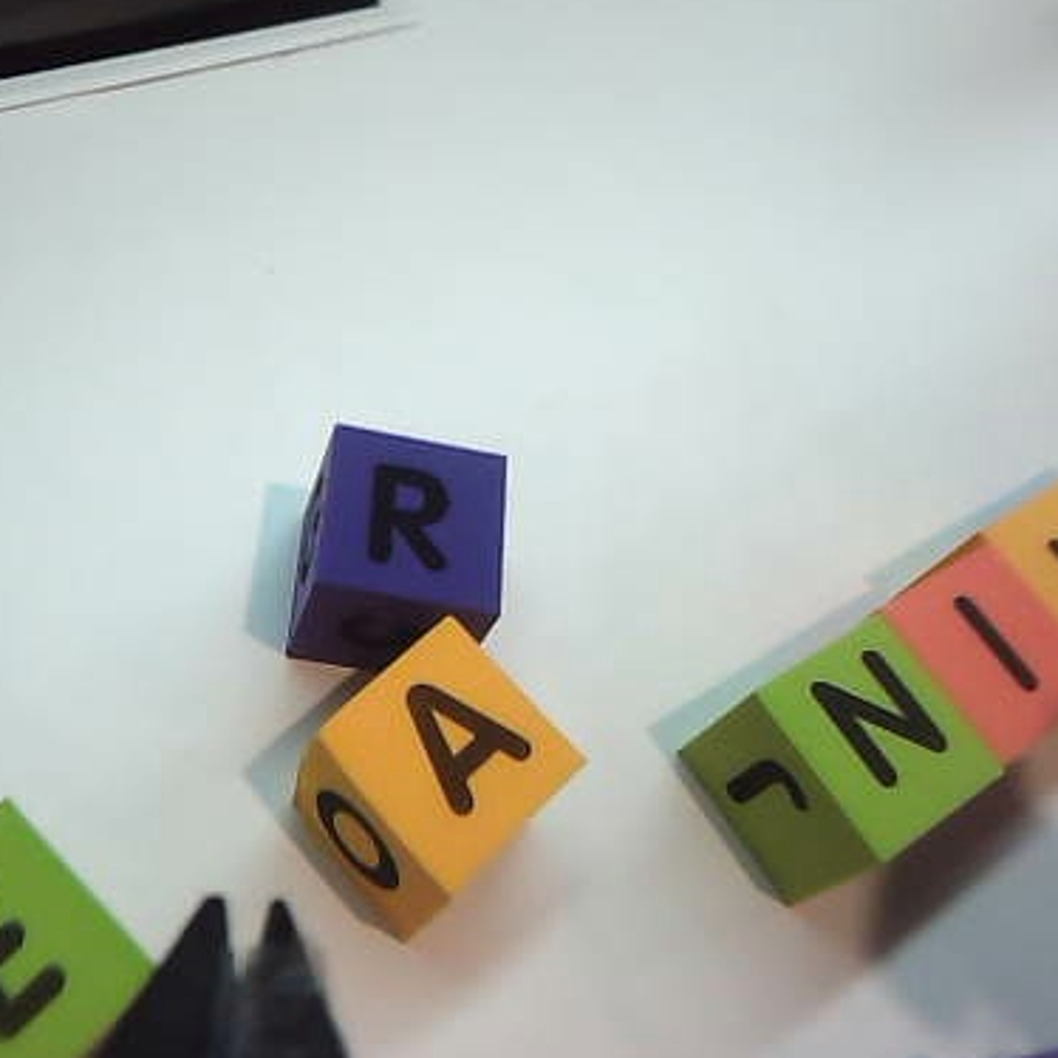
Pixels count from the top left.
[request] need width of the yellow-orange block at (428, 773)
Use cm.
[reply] Probably around 6.4 centimeters.
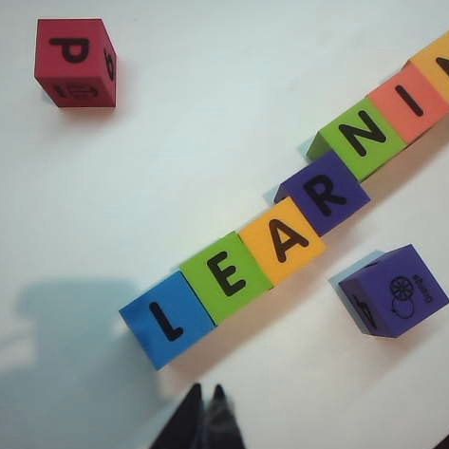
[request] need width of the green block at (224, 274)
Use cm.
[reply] Probably around 4.8 centimeters.
